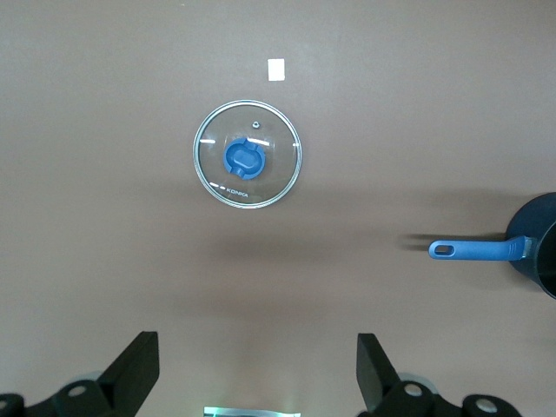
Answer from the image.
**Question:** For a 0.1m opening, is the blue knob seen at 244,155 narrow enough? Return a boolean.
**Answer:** True

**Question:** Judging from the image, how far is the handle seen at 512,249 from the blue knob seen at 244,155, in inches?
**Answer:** Around 16.8in.

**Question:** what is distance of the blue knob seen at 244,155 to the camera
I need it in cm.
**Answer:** Around 50.7cm.

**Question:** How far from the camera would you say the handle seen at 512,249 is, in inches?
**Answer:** Around 19.6in.

